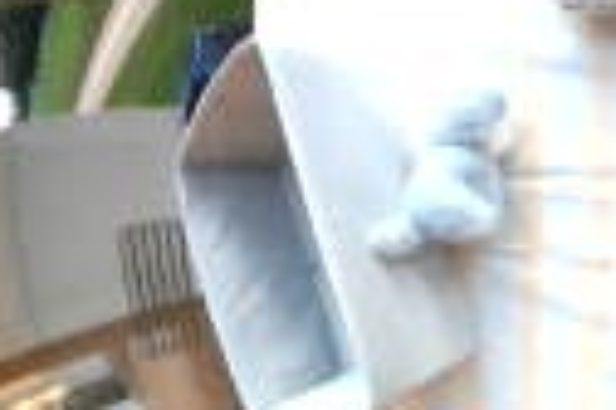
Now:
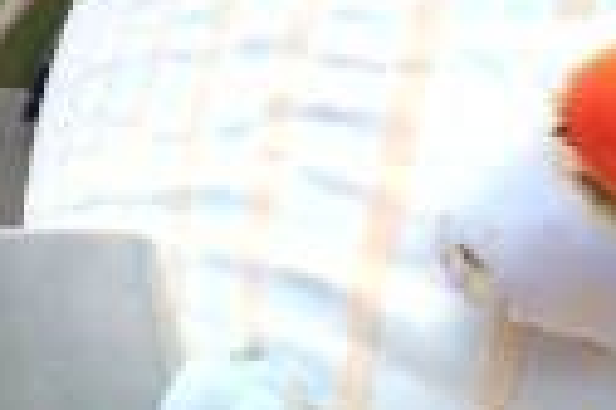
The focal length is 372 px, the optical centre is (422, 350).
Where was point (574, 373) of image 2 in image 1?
out of view
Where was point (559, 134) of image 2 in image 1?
out of view
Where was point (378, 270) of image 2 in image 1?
[531, 33]
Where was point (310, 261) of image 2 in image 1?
[494, 42]
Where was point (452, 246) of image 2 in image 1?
out of view
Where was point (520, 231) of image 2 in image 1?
out of view
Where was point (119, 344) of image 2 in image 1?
[383, 114]
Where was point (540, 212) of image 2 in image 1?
out of view
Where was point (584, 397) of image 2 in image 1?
out of view
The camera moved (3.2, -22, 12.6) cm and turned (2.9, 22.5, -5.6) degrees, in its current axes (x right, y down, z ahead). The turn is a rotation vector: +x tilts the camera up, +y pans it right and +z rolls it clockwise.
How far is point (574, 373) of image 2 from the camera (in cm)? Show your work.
Same point in image 1: out of view, so can't triangulate
Depth by eye ≈ 14.6 cm
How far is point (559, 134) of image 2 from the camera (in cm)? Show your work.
Same point in image 1: out of view, so can't triangulate
Depth by eye ≈ 7.5 cm
